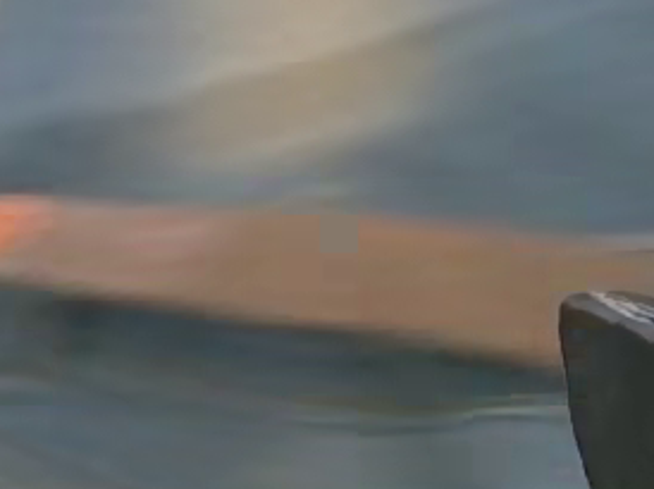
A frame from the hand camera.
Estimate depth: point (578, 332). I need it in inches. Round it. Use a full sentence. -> Point (578, 332) lies at roughly 4 in from the camera.
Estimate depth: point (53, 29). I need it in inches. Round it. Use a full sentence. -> Point (53, 29) lies at roughly 13 in from the camera.
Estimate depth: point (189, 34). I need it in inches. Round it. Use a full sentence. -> Point (189, 34) lies at roughly 12 in from the camera.
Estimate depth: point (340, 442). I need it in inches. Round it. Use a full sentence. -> Point (340, 442) lies at roughly 8 in from the camera.
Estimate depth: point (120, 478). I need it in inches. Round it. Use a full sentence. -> Point (120, 478) lies at roughly 9 in from the camera.
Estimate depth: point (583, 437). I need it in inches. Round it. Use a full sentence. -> Point (583, 437) lies at roughly 4 in from the camera.
